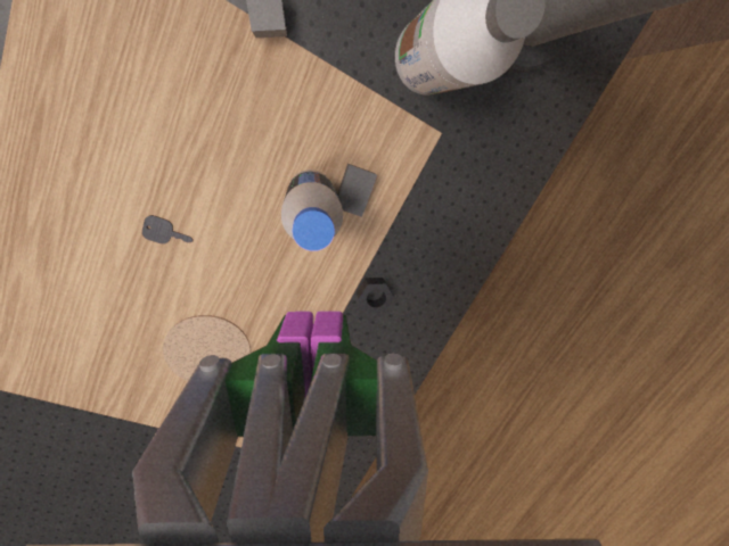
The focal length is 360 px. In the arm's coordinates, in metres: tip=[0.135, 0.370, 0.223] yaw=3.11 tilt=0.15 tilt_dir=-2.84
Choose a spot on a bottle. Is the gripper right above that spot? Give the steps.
Bottle: pixel (311, 218)
Going straight down, the gripper lands at: (311, 220)
Offset right in the image ≈ 0.000 m
Offset up in the image ≈ 0.001 m
Image right, in the arm's axes = (cos(yaw), sin(yaw)) = (cos(3.11), sin(3.11)) = (-1.000, 0.032)
Image up, in the arm's axes = (-sin(yaw), cos(yaw)) = (-0.032, -1.000)
Move = offset right * image right + offset up * image up = 0.000 * (-1.000, 0.032) + 0.001 * (-0.032, -1.000) = (0.000, -0.001) m
Goal = tip + move = (0.135, 0.370) + (0.000, -0.001) = (0.135, 0.369) m
Length of the move = sqrt(0.000^2 + (-0.001)^2) = 0.001 m
Lined up (within 0.02 m)? 0.001 < 0.02, so yes
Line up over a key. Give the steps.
Key: pixel (161, 230)
Going straight down, the gripper lands at: (311, 220)
Offset right in the image ≈ -0.159 m
Offset up in the image ≈ -0.041 m
Image right, in the arm's axes = (cos(yaw), sin(yaw)) = (cos(3.11), sin(3.11)) = (-1.000, 0.032)
Image up, in the arm's axes = (-sin(yaw), cos(yaw)) = (-0.032, -1.000)
Move = offset right * image right + offset up * image up = -0.159 * (-1.000, 0.032) + (-0.041) * (-0.032, -1.000) = (0.160, 0.036) m
Goal = tip + move = (0.135, 0.370) + (0.160, 0.036) = (0.295, 0.406) m
Length of the move = sqrt(0.160^2 + 0.036^2) = 0.164 m
Lined up before the move (within 0.02 m)? 0.164 >= 0.02, so no
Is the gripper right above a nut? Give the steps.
Nut: pixel (381, 300)
Going straight down, the gripper lands at: (311, 220)
Offset right in the image ≈ 0.080 m
Offset up in the image ≈ -0.143 m
Image right, in the arm's axes = (cos(yaw), sin(yaw)) = (cos(3.11), sin(3.11)) = (-1.000, 0.032)
Image up, in the arm's axes = (-sin(yaw), cos(yaw)) = (-0.032, -1.000)
Move = offset right * image right + offset up * image up = 0.080 * (-1.000, 0.032) + (-0.143) * (-0.032, -1.000) = (-0.075, 0.146) m
Goal = tip + move = (0.135, 0.370) + (-0.075, 0.146) = (0.060, 0.516) m
Length of the move = sqrt((-0.075)^2 + 0.146^2) = 0.164 m
Lined up (within 0.02 m)? 0.164 >= 0.02, so no
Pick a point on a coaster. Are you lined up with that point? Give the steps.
Coaster: pixel (202, 342)
Going straight down, the gripper lands at: (311, 220)
Offset right in the image ≈ -0.142 m
Offset up in the image ≈ -0.185 m
Image right, in the arm's axes = (cos(yaw), sin(yaw)) = (cos(3.11), sin(3.11)) = (-1.000, 0.032)
Image up, in the arm's axes = (-sin(yaw), cos(yaw)) = (-0.032, -1.000)
Move = offset right * image right + offset up * image up = -0.142 * (-1.000, 0.032) + (-0.185) * (-0.032, -1.000) = (0.148, 0.180) m
Goal = tip + move = (0.135, 0.370) + (0.148, 0.180) = (0.283, 0.550) m
Length of the move = sqrt(0.148^2 + 0.180^2) = 0.233 m
Lined up (within 0.02 m)? 0.233 >= 0.02, so no
